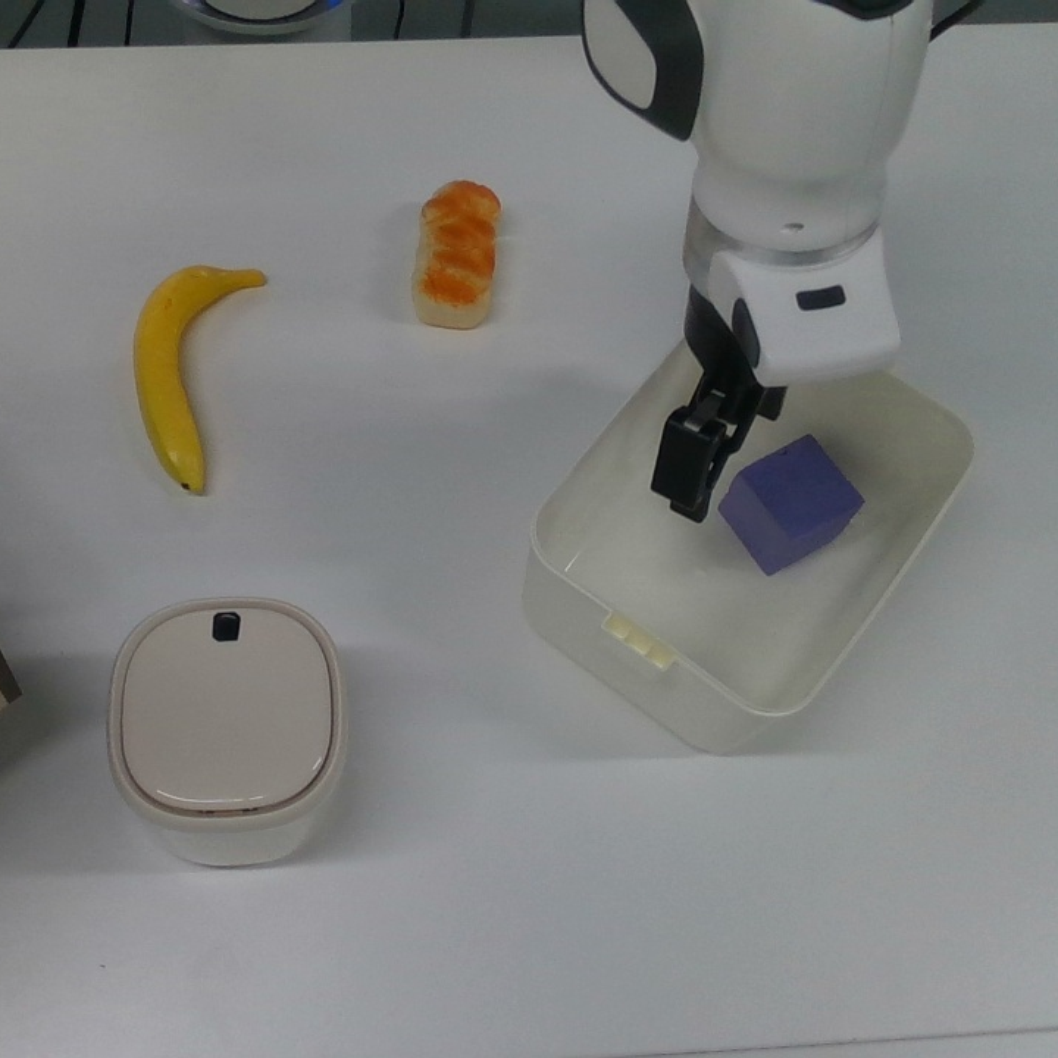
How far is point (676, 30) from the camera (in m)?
0.571
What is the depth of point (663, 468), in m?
0.723
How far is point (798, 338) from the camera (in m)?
0.597
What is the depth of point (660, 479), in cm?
72.9
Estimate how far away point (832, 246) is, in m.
0.598
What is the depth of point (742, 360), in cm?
67.5
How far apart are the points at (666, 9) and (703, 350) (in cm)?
18.3
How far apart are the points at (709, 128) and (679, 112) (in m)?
0.020
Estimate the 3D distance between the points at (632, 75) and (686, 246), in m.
0.091
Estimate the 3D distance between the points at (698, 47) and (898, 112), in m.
0.088
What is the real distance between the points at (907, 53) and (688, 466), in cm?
24.5
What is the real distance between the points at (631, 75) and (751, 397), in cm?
19.8
